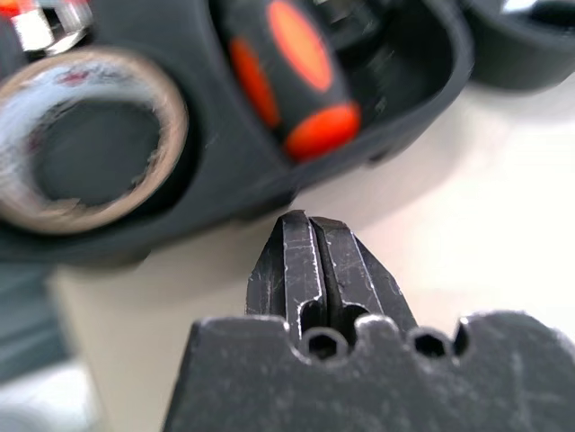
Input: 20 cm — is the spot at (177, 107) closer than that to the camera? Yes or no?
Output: yes
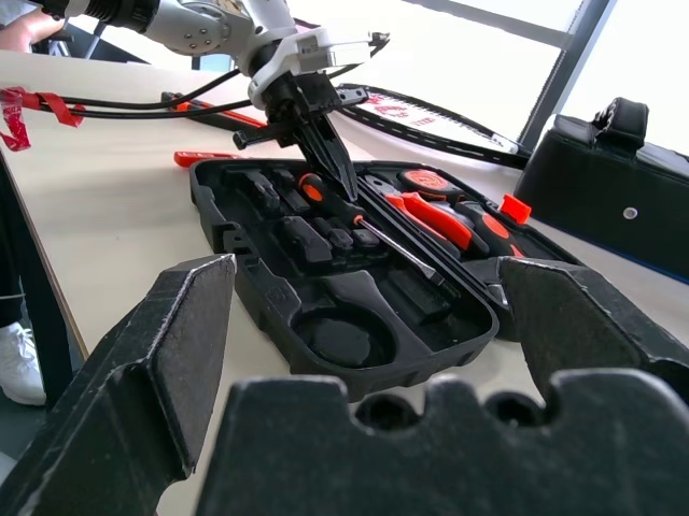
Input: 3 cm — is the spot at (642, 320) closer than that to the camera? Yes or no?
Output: no
